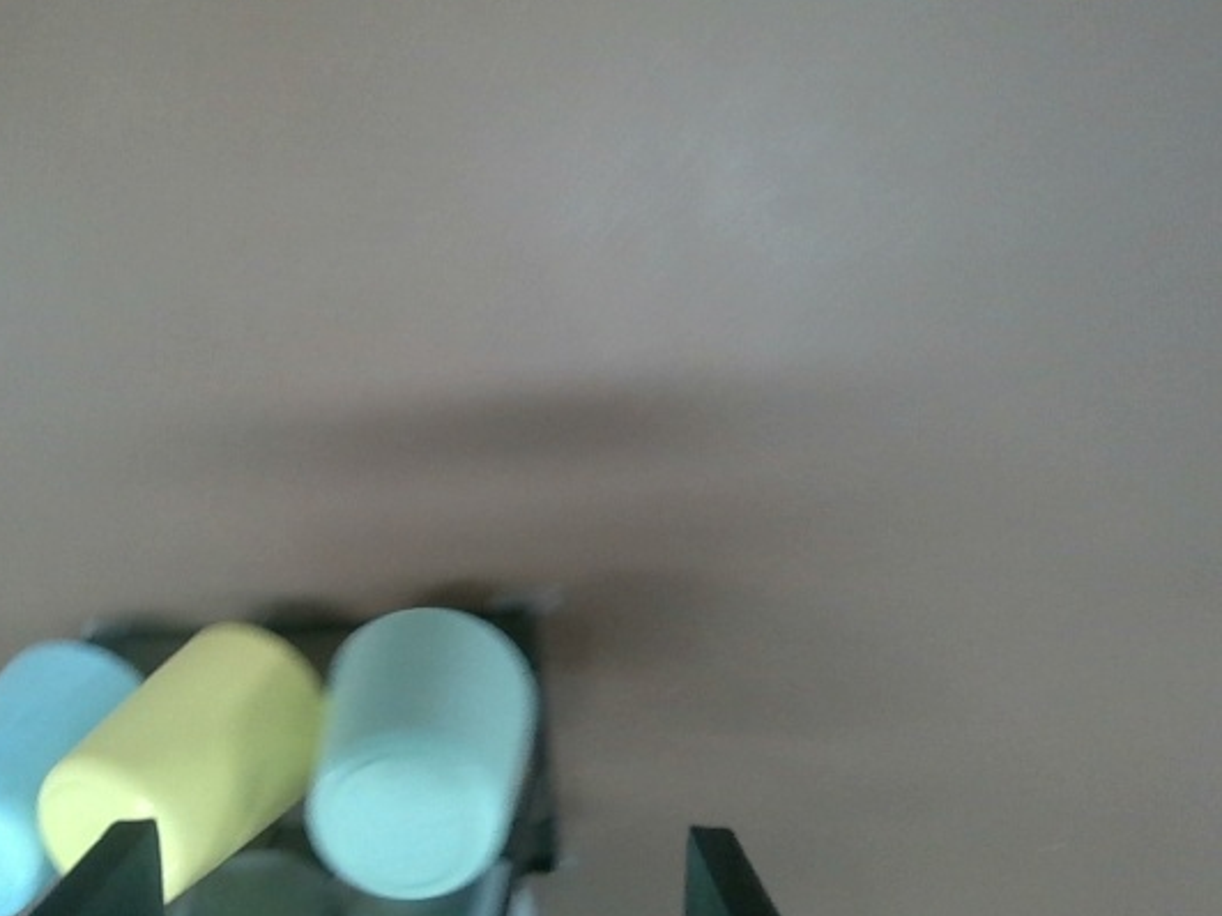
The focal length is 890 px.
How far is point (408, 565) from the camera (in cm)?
41.3
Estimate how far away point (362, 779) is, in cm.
27.5
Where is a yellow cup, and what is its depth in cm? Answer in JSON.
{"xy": [189, 760], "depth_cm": 29.7}
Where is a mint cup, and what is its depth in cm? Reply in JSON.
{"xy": [424, 751], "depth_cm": 27.5}
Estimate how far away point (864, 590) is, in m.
0.39
